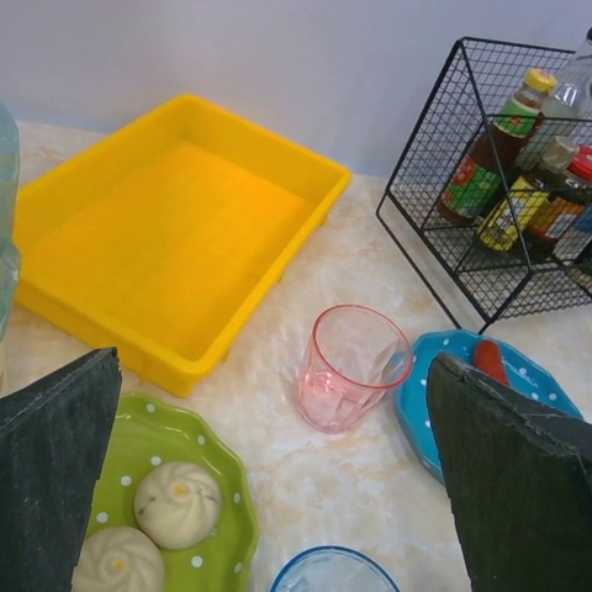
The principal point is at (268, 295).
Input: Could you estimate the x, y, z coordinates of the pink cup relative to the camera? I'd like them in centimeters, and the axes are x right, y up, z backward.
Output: (8.0, -4.8, -46.8)
